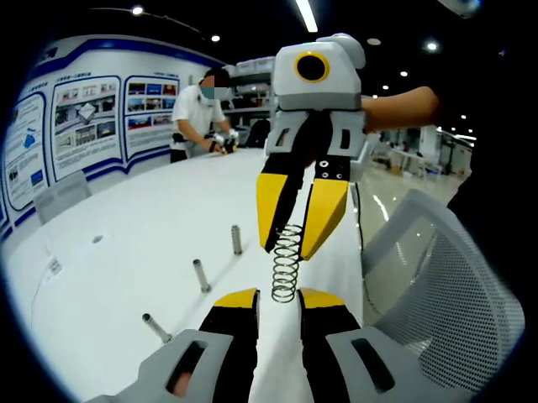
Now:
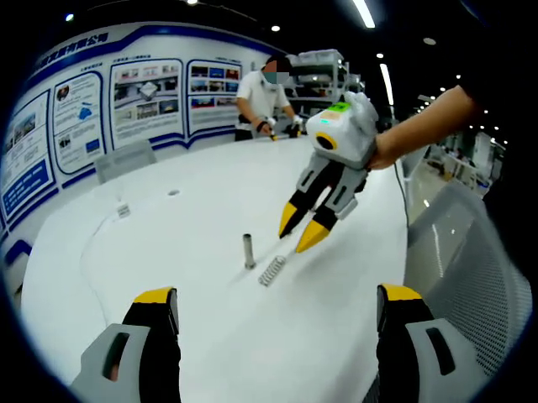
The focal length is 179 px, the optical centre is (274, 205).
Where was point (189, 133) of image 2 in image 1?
[127, 157]
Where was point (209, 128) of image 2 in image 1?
[146, 149]
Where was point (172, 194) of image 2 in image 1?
[97, 241]
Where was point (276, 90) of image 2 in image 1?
[213, 105]
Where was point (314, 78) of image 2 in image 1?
[253, 88]
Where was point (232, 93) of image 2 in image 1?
[168, 110]
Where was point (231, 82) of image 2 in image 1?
[168, 99]
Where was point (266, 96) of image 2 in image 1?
[202, 112]
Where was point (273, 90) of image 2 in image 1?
[210, 105]
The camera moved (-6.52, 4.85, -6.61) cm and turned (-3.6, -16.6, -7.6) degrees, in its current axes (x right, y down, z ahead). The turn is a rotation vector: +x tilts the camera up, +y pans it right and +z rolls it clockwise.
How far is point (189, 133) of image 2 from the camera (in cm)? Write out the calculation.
Match in image 1: (127, 157)
Lens distortion: too large to triangulate
Depth ~ 202.9 cm
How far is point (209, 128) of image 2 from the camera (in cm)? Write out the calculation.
Match in image 1: (146, 149)
Lens distortion: too large to triangulate
Depth ~ 223.3 cm
